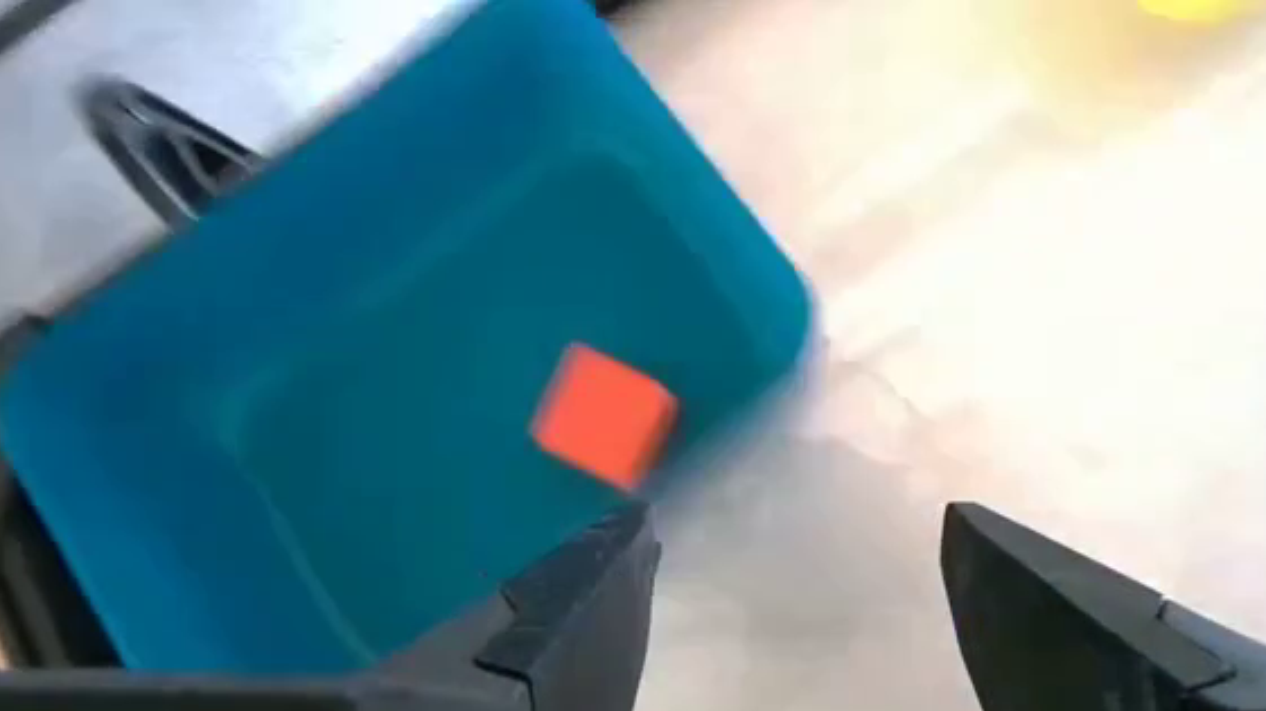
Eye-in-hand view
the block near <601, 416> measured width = 3.8 cm
